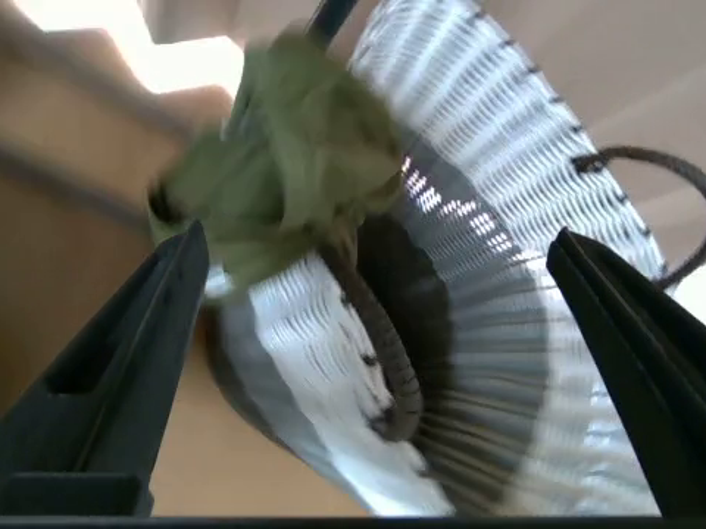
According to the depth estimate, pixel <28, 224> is sixty-one centimetres from the camera.
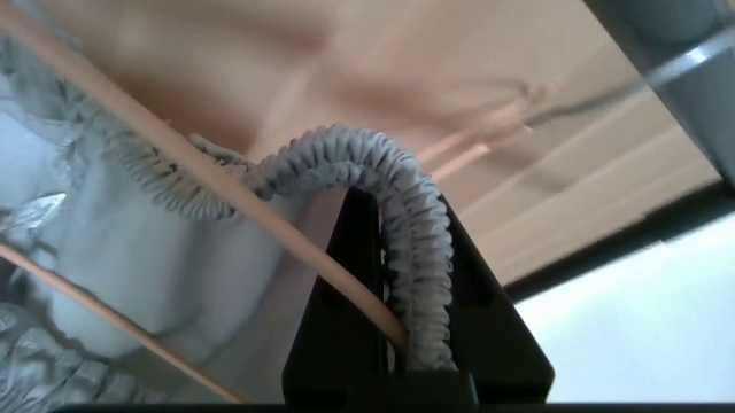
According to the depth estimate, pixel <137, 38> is twenty-eight centimetres from the camera.
